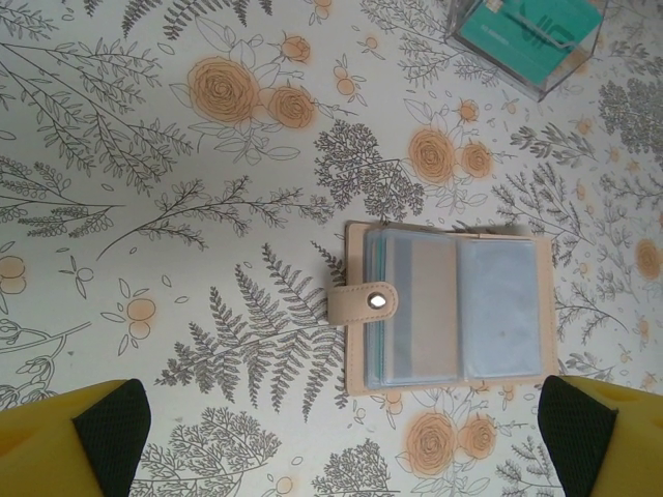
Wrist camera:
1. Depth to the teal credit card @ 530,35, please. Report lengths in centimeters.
about 30.3 centimeters
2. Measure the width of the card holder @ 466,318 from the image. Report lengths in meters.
about 0.099 meters
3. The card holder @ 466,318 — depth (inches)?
about 10.6 inches
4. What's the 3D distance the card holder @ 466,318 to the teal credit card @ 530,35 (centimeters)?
about 22.0 centimeters
